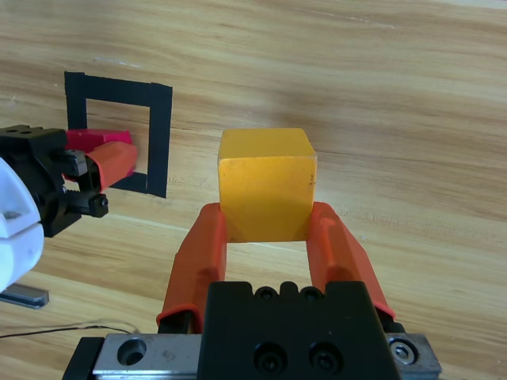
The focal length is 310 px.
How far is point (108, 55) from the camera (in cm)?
26.6
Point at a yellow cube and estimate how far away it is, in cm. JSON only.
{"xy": [266, 165], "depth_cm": 12.5}
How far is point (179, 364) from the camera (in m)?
0.072
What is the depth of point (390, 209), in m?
0.268
